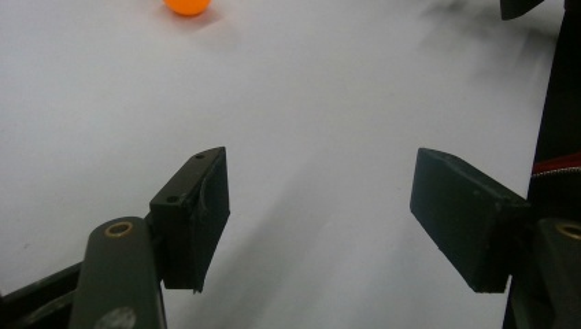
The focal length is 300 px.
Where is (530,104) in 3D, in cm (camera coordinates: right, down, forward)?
(19.3, -4.8, 23.7)

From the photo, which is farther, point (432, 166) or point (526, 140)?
point (526, 140)

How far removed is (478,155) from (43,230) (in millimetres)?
244

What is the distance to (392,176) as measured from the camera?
175 millimetres

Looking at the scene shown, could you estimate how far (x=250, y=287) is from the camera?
130mm

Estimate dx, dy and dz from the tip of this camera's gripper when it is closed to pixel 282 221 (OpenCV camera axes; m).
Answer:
(-0.014, 0.026, 0.037)

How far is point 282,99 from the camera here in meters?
0.19

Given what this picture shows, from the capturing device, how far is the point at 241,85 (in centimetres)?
19.5

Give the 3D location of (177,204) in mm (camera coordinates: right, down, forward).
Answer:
(-26, 9, 68)

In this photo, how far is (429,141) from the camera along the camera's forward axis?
0.641ft

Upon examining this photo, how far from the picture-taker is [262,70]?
20.7 centimetres

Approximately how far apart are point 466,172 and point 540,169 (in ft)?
0.57

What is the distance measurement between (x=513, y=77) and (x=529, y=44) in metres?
0.07

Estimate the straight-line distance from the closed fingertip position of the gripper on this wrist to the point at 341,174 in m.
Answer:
0.06

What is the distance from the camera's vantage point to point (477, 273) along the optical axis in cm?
7.5

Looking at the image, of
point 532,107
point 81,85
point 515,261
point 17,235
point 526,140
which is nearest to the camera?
point 515,261

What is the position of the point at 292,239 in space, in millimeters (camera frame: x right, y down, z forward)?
(1, 36, 144)

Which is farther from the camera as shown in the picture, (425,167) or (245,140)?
(245,140)

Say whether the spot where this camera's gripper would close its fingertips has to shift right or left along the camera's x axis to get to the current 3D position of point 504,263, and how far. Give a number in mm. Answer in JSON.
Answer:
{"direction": "right", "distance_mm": 43}

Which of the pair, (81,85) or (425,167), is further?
(81,85)

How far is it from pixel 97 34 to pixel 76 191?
12.0cm

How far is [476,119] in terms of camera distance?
216 millimetres

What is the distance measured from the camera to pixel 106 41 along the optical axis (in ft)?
0.65

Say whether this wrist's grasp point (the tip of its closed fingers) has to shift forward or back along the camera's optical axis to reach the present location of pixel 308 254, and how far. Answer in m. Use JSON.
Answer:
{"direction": "forward", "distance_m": 0.030}

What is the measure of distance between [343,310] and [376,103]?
136 millimetres

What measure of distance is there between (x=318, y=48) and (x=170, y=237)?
0.657 ft

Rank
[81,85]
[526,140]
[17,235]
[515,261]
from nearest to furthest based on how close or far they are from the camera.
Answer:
[515,261] < [17,235] < [81,85] < [526,140]
